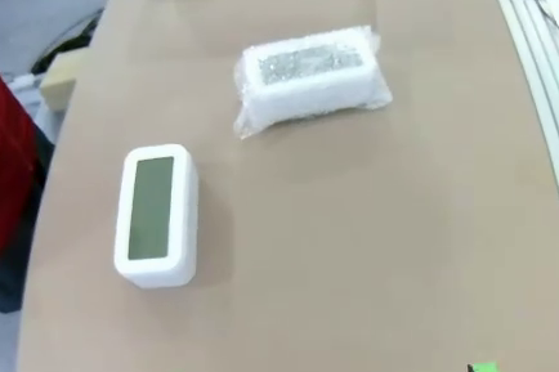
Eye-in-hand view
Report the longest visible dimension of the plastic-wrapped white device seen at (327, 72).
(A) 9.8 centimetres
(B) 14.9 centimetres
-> B
